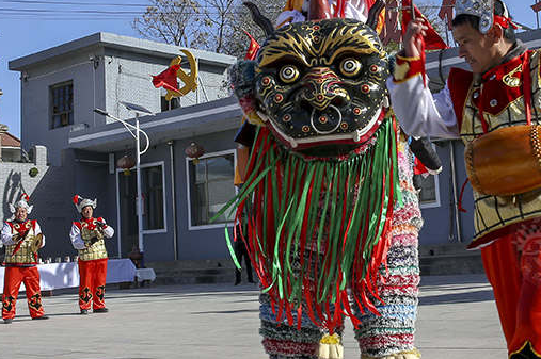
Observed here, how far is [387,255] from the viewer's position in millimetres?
4478

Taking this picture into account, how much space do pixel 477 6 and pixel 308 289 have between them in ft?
6.04

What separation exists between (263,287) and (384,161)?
0.95m

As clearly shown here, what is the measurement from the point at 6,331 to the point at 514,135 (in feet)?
28.7

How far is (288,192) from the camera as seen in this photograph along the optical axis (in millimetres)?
4224

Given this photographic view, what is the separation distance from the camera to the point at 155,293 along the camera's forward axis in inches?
688

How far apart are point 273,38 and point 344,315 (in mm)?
1434

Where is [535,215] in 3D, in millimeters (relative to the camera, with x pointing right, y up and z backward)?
(857, -118, -2766)

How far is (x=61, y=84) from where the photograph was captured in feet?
92.4

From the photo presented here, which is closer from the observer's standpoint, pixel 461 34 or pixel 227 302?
pixel 461 34

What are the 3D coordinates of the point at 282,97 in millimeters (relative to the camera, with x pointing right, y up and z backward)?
(56, 386, -4047)

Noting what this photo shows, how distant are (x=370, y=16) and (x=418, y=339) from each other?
121 inches

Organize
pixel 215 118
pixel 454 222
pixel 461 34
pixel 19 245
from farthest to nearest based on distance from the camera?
1. pixel 215 118
2. pixel 454 222
3. pixel 19 245
4. pixel 461 34

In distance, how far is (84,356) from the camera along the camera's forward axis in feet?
23.2

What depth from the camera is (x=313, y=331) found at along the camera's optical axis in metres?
4.52

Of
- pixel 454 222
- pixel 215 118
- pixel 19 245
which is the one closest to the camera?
pixel 19 245

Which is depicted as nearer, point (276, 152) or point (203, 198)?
point (276, 152)

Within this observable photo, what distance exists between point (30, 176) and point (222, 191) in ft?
20.1

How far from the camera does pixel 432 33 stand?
3532 mm

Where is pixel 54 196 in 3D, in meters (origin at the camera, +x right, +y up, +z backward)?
(-6.12, -0.46, -25.22)

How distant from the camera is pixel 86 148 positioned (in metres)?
25.0

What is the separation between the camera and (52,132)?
28138 millimetres
